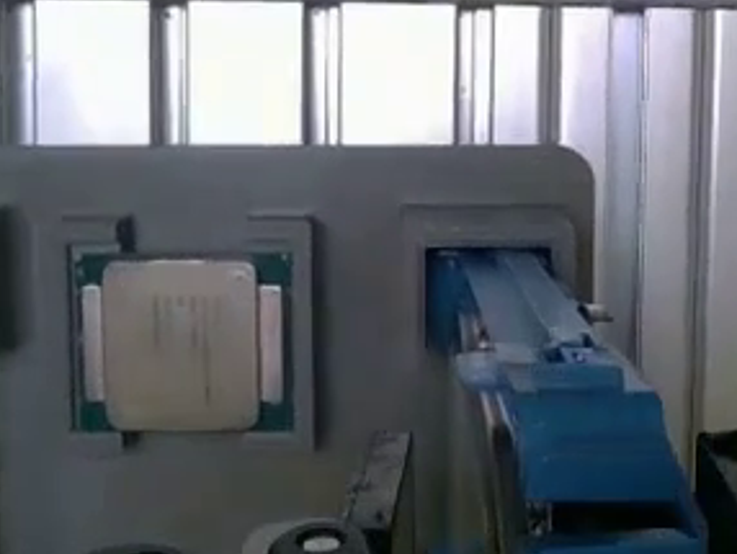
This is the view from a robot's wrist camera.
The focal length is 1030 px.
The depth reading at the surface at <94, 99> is 26.7 cm.
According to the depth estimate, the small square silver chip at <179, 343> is 25.7 cm from the camera.
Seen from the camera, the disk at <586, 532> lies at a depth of 11.9 cm.
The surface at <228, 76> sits 26.5 cm from the camera.
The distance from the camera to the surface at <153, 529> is 27.5 cm.
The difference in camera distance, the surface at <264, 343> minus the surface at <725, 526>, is 12.4 cm.
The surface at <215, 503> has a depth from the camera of 27.3 cm.
